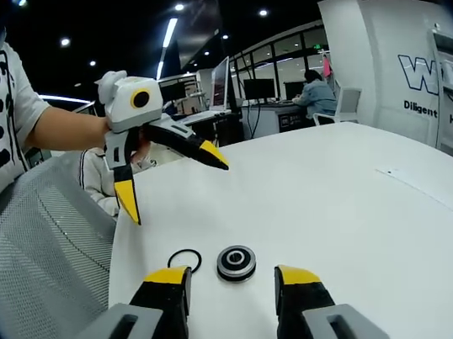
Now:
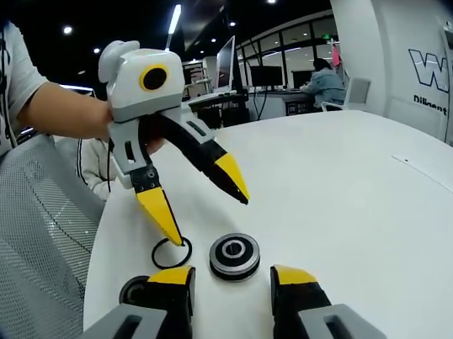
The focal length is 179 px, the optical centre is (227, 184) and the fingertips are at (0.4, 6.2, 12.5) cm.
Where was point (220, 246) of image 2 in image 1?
[225, 255]
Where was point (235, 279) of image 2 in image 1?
[237, 281]
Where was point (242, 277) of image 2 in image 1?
[243, 278]
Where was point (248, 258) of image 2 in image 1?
[247, 264]
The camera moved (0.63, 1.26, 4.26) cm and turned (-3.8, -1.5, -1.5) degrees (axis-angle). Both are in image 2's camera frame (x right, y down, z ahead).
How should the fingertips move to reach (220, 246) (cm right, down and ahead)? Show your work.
Match in image 1: (225, 255)
Lens distortion: small
Corrected for the turn = (225, 255) rotated by (3.8, 1.5, 1.5) degrees = (228, 242)
Parallax in x = 228 − 220 = 8 px, too small to triangulate
Depth ≈ 14.8 cm
Right of the camera ≈ -0.6 cm
Down from the camera ≈ 5.3 cm
Offset = (right, down, depth) − fingertips = (-0.6, 5.3, 14.8) − (0.4, 6.2, 12.5) = (-1.0, -0.9, 2.3) cm
Between the fingers? no
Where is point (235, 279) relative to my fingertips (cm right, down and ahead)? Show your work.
Match in image 1: (237, 281)
Lens distortion: too large to triangulate
Depth ≈ 13.2 cm
Right of the camera ≈ 0.7 cm
Down from the camera ≈ 7.8 cm
Offset = (right, down, depth) − fingertips = (0.7, 7.8, 13.2) − (0.4, 6.2, 12.5) = (0.3, 1.6, 0.7) cm
Between the fingers? maybe
